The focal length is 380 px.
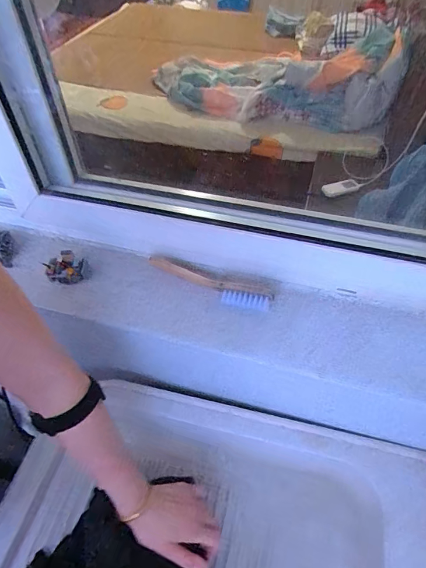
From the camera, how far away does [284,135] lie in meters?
1.609

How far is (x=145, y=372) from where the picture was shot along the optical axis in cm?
64.9

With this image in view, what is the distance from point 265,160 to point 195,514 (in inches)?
56.01

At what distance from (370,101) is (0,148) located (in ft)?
4.732

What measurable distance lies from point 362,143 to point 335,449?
1299 millimetres

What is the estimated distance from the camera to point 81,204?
22.88 inches

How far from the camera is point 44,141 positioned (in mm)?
554

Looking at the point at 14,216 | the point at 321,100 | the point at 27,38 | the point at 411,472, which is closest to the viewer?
the point at 27,38

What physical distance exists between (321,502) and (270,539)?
0.098m

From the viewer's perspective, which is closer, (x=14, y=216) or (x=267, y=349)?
(x=267, y=349)

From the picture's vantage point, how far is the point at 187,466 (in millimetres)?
643

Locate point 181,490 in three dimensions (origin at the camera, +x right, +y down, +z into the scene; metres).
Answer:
(-0.043, 0.287, 0.528)

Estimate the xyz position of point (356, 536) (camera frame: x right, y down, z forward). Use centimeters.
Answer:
(21.5, 37.9, 57.1)

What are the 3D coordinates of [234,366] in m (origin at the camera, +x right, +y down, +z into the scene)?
(0.031, 0.119, 0.548)

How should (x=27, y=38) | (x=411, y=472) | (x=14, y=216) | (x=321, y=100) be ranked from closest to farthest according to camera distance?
(x=27, y=38), (x=411, y=472), (x=14, y=216), (x=321, y=100)

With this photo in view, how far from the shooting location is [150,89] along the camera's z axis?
6.489ft

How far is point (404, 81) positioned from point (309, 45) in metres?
0.821

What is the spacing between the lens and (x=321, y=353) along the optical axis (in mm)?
530

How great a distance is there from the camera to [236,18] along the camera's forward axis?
2.242 meters

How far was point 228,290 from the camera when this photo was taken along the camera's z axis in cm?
56.1

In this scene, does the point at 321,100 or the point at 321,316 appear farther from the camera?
the point at 321,100

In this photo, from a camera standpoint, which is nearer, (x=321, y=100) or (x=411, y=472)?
(x=411, y=472)

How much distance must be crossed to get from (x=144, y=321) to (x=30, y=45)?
15.21 inches
